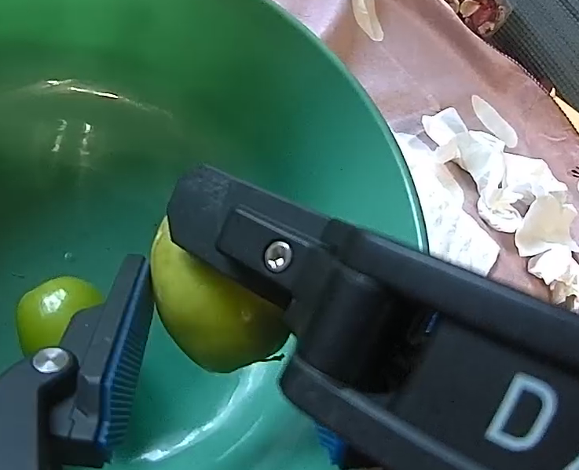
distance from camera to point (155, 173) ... 19.9 centimetres
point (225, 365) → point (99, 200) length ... 10.6 centimetres
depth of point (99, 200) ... 18.3 centimetres
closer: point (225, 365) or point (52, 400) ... point (52, 400)
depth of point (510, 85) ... 49.2 centimetres
